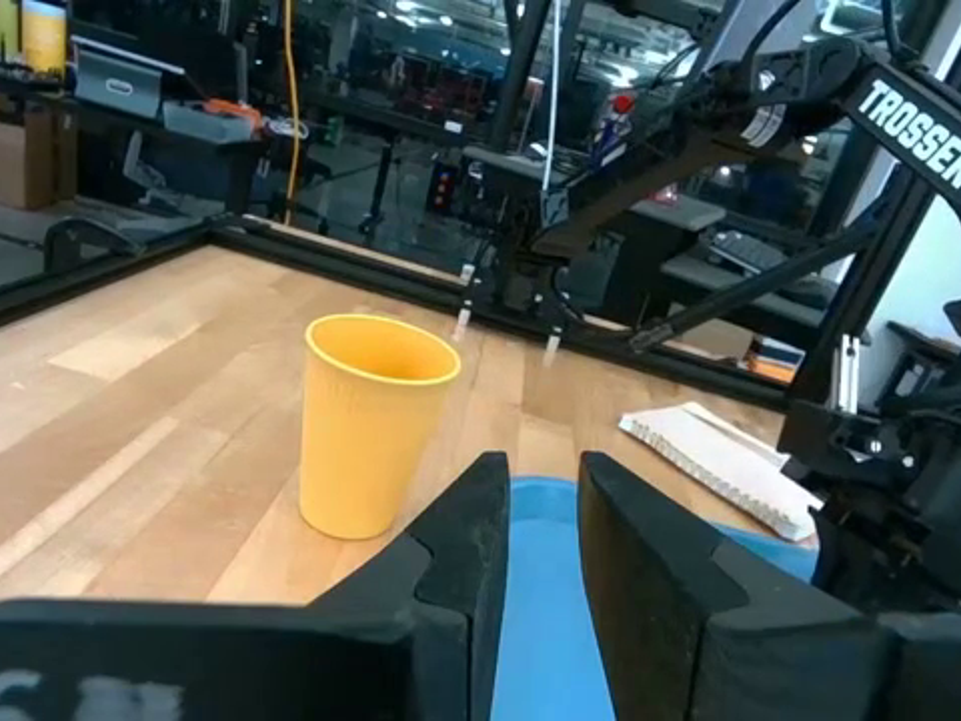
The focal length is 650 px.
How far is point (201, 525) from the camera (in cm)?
36.9
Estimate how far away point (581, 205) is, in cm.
65.9
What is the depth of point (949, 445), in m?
0.334
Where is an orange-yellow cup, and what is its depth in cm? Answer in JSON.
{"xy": [357, 479], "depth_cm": 35.5}
